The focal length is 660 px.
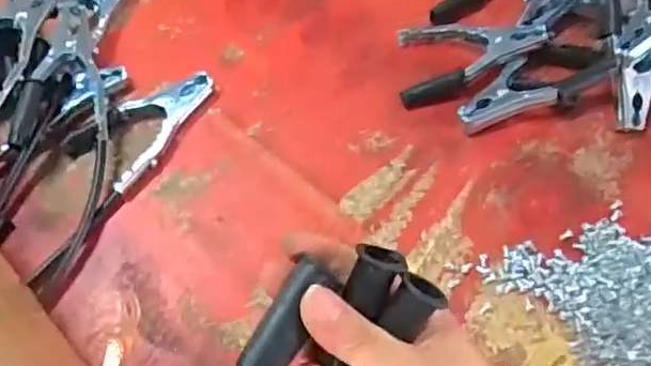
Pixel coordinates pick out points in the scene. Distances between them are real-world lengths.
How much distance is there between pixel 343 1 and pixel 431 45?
0.345ft

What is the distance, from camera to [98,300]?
558 millimetres

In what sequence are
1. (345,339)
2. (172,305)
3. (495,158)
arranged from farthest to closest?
(495,158) → (172,305) → (345,339)

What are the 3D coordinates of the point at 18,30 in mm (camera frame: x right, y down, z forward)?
(-280, -139, 587)

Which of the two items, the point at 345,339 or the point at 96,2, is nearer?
the point at 345,339

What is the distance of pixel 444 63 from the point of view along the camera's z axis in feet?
2.134

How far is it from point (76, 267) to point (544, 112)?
45.3 cm

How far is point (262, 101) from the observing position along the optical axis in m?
0.636

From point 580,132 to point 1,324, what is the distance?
1.683ft

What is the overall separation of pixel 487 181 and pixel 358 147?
0.402 feet

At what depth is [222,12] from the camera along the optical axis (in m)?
0.678

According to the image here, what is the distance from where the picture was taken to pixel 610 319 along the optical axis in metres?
0.547

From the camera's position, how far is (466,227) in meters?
0.592

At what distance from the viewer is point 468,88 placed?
0.628 metres

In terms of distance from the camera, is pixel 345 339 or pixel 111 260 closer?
pixel 345 339

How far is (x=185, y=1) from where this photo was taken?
0.686 metres

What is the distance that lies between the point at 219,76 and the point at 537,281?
0.349 meters

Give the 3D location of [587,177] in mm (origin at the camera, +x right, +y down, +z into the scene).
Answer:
(240, -6, 616)

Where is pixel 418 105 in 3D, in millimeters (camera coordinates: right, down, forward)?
(88, -74, 630)

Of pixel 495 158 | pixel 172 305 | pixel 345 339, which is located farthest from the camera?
pixel 495 158

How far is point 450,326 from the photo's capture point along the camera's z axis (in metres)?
0.295

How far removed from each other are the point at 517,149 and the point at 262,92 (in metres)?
0.250
